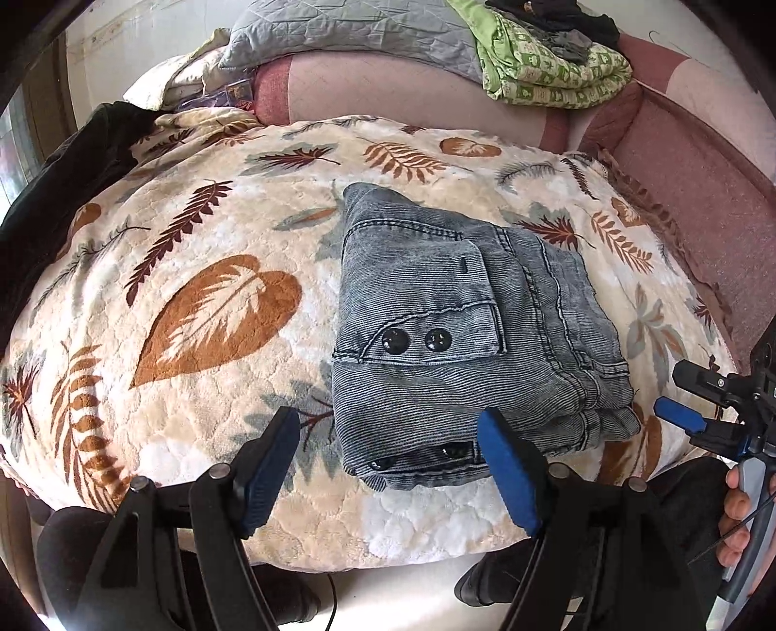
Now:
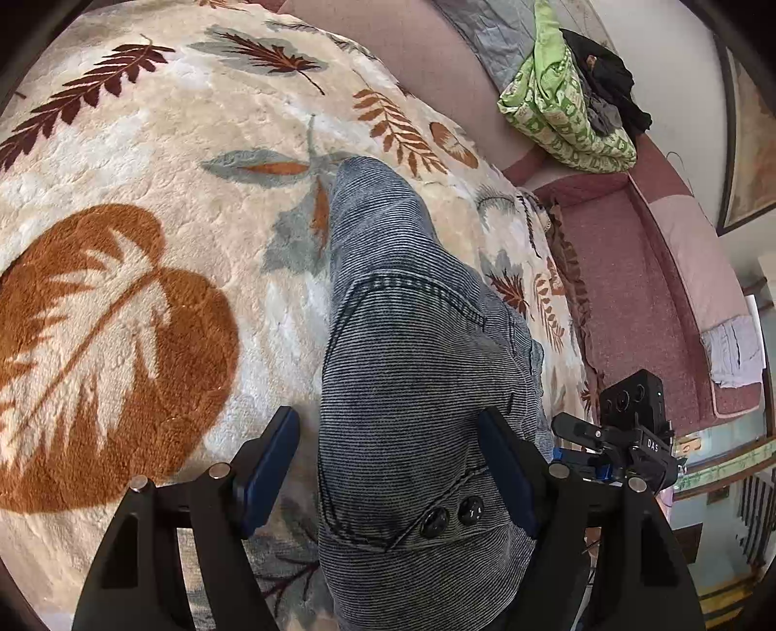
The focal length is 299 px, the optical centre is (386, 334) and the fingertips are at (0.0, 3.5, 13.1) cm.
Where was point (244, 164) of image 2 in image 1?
[296, 220]
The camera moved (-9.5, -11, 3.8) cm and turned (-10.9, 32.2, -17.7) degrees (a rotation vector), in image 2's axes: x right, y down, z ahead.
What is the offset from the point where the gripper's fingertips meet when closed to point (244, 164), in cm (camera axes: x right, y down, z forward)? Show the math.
In image 1: (296, 220)
Lens distortion: noticeable, but triangulation still works here
Corrected for the turn = (296, 220) rotated by (10.9, -32.2, 17.7) degrees = (99, 7)
Disparity in y = 7 − 164 = -157 px
Pixels from centre = 7 − 334 = -327 px
Depth = (focal length × move down − pixels from centre × move ahead) ÷ disparity = (299 × (-11) − (-327) × 3.8) ÷ (-157) = (-3289 − (-1242.6)) ÷ (-157) = -2046.4 ÷ (-157) = 13.0 cm
Right of the camera ≈ -7.7 cm
Down from the camera ≈ -9.2 cm
From the fingertips = (right, down, depth) − fingertips = (-7.7, -9.2, 13.0) − (0.0, 3.5, 13.1) = (-7.7, -12.7, -0.1) cm
Between the fingers? no
